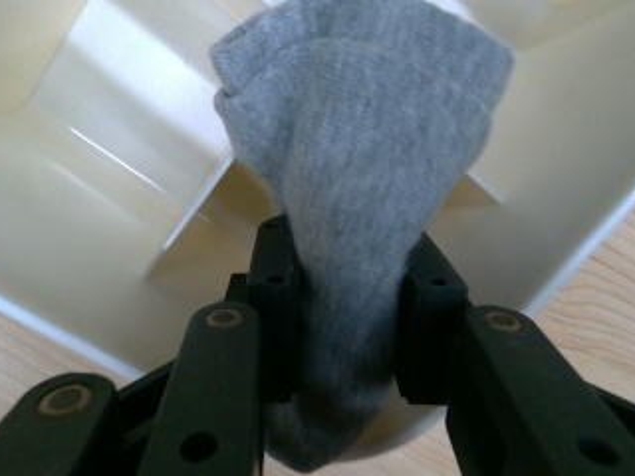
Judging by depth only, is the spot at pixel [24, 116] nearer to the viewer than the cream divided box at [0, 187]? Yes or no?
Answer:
No.
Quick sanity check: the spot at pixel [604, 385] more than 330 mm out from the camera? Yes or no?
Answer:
No.
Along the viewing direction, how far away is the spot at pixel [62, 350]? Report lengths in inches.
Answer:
6.0 in.
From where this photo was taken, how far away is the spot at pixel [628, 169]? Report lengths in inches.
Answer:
3.1 in.
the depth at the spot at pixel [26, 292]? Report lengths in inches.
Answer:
2.8 in.
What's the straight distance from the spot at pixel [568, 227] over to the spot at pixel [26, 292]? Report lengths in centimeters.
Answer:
9.9 cm.
